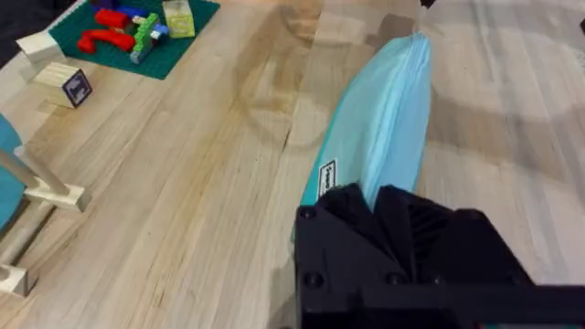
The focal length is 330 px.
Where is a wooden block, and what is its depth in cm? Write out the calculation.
Location: (61, 79)
Opposite edges: (47, 97), (82, 71)
Size in the image = sqrt((82 - 47)^2 + (97 - 71)^2) = 44 px
Actual size: about 4.2 cm
Distance from the camera = focal length * actual size / size in the image = 330 * 4.2 / 44 = 31.5 cm
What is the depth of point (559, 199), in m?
0.310
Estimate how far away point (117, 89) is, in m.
0.349
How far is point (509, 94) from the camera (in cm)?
39.2
